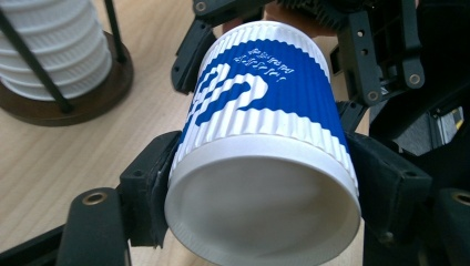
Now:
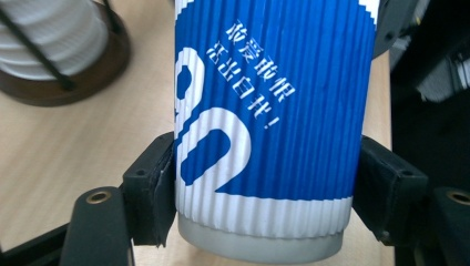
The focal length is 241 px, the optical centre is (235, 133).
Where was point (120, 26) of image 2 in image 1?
[125, 56]
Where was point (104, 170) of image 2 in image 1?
hidden
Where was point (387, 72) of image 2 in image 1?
[368, 125]
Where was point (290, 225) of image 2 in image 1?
out of view
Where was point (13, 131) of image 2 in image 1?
[3, 147]
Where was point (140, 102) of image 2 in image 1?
[134, 131]
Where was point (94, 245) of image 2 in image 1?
on the gripper
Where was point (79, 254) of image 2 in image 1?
on the gripper
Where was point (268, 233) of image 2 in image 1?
out of view
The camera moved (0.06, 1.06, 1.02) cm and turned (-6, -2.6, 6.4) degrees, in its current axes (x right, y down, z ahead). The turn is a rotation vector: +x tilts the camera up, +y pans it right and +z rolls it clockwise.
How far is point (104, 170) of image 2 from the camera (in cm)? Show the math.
Same point in image 1: hidden, so can't triangulate
Estimated depth ≈ 16.4 cm
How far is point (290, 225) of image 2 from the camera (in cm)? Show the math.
Same point in image 1: out of view, so can't triangulate
Estimated depth ≈ 5.9 cm
